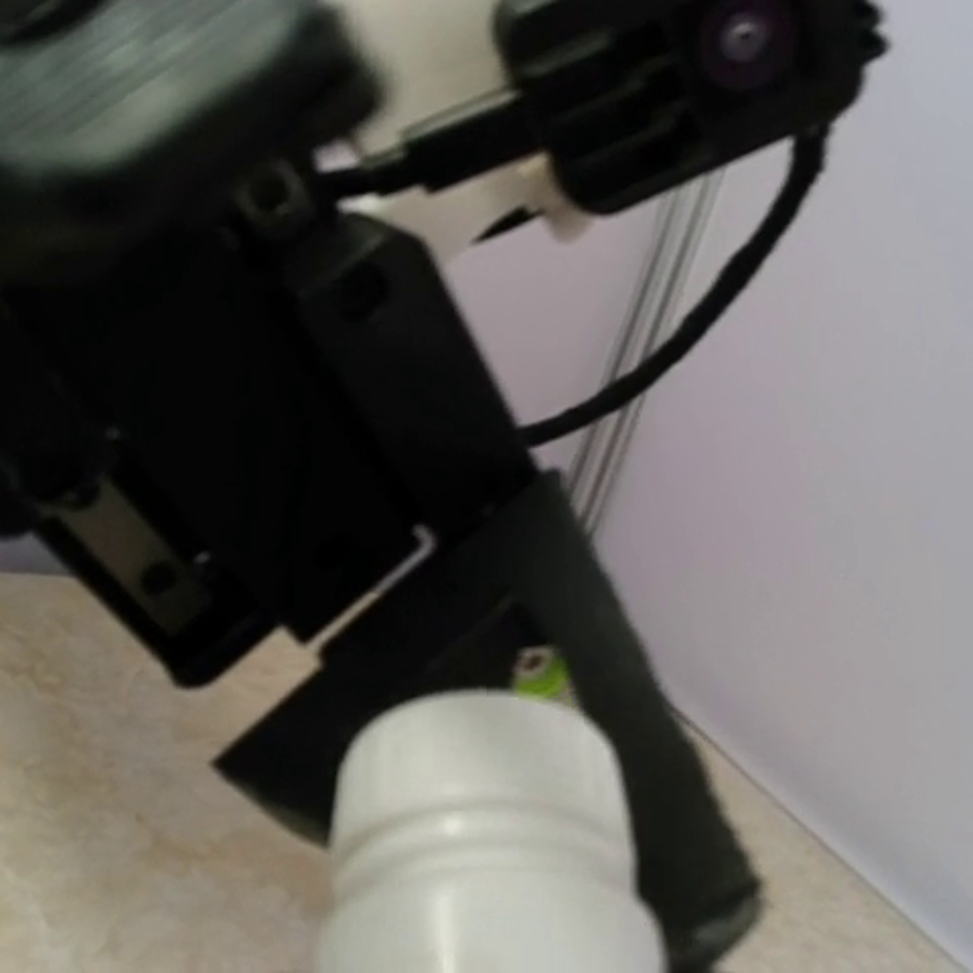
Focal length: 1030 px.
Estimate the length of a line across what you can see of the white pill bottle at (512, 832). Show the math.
Physical span ≈ 2.8 cm
Edges: (335, 832), (629, 832)
Span in the image = 629 − 335 = 294 px
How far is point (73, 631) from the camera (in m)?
0.643
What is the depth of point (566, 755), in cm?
9.5
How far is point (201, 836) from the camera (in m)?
0.504
